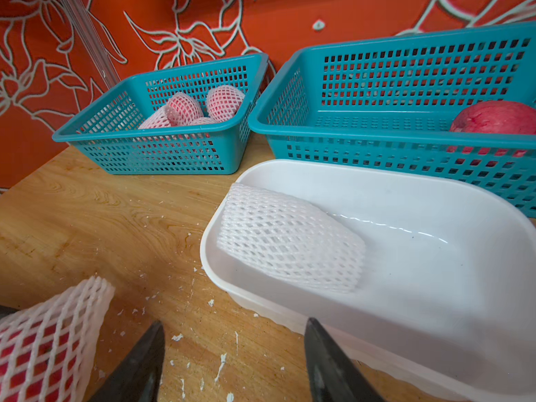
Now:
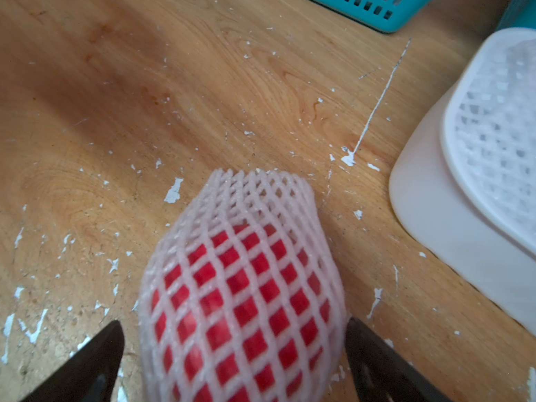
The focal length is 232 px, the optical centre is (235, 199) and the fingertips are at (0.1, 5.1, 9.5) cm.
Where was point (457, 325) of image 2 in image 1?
[283, 361]
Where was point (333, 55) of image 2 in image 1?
[199, 201]
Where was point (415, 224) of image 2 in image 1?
[232, 297]
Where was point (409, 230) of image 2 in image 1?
[238, 302]
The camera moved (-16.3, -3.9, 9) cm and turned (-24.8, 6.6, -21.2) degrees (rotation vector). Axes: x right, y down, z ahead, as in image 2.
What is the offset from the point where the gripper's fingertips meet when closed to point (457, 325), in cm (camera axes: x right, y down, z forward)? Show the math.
Match in image 1: (283, 361)
Lens distortion: small
With the camera's turn undone = (283, 361) rotated by (24.8, -6.6, 21.2) degrees = (216, 242)
Shift in x = 216 - 457 = -241 px
Pixels from centre = 216 - 235 = -19 px
Depth = (focal length × move right - pixels from centre × move ahead) / shift = (232 × (-16.3) - (-19) × 9) / (-241) = (-3781.6 - (-171)) / (-241) = -3610.6 / (-241) = 15.0 cm
Right of the camera ≈ 14.4 cm
Down from the camera ≈ 7.6 cm
From the fingertips = (right, down, depth) - fingertips = (14.4, 7.6, 15.0) - (0.1, 5.1, 9.5) = (14.3, 2.5, 5.5) cm
Would closing now pinch that exact spot? no
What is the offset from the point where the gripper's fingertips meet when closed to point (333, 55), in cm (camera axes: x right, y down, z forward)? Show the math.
Match in image 1: (199, 201)
Lens distortion: small
With the camera's turn undone = (199, 201) rotated by (24.8, -6.6, 21.2) degrees = (188, 74)
Shift in x = 188 - 333 = -145 px
Pixels from centre = 188 - 235 = -47 px
Depth = (focal length × move right - pixels from centre × move ahead) / shift = (232 × (-16.3) - (-47) × 9) / (-145) = (-3781.6 - (-423)) / (-145) = -3358.6 / (-145) = 23.2 cm
Right of the camera ≈ 9.9 cm
Down from the camera ≈ -13.5 cm
From the fingertips = (right, down, depth) - fingertips = (9.9, -13.5, 23.2) - (0.1, 5.1, 9.5) = (9.8, -18.6, 13.7) cm
Would closing now pinch that exact spot? no
